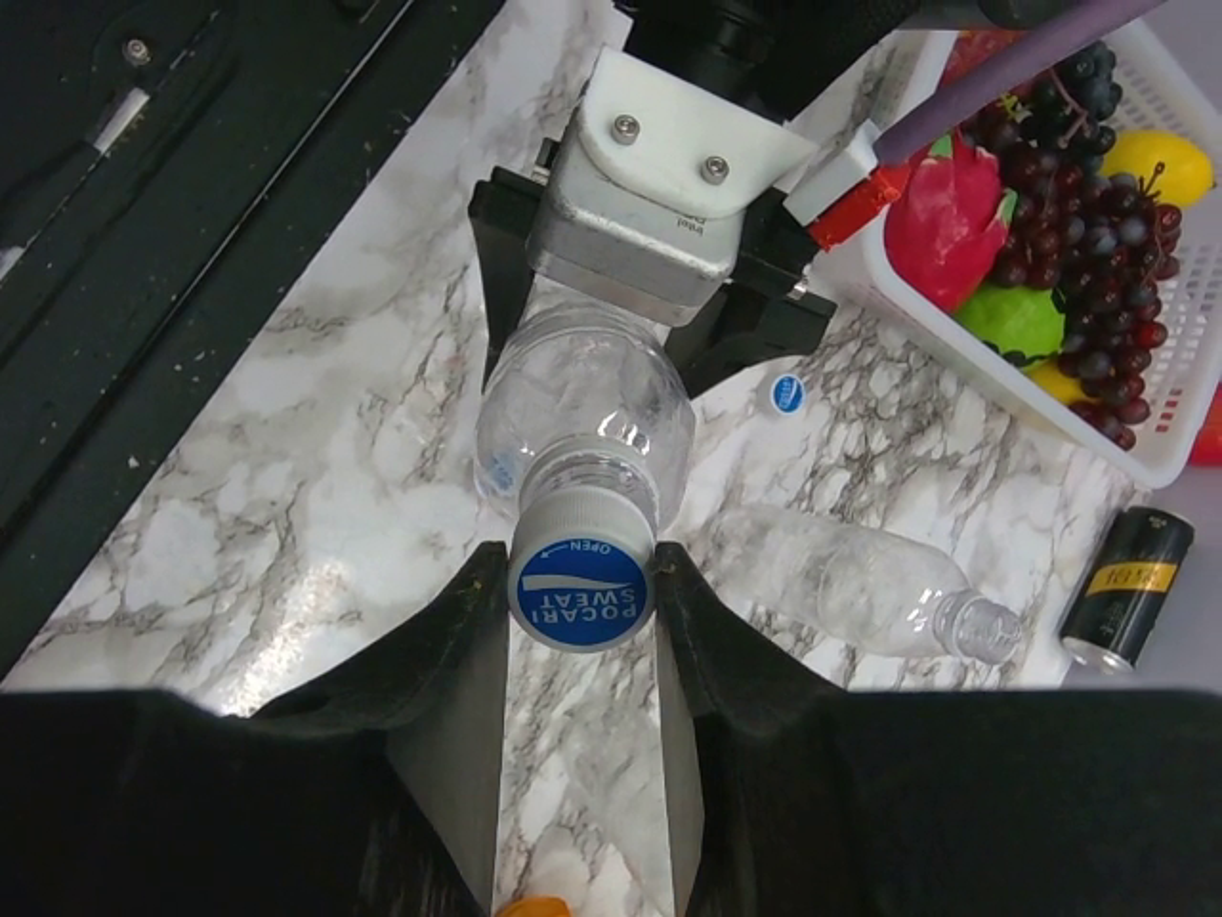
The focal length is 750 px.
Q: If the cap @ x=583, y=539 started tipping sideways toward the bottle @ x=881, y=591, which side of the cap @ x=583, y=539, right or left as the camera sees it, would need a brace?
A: right
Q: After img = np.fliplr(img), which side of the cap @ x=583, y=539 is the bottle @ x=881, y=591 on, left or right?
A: left
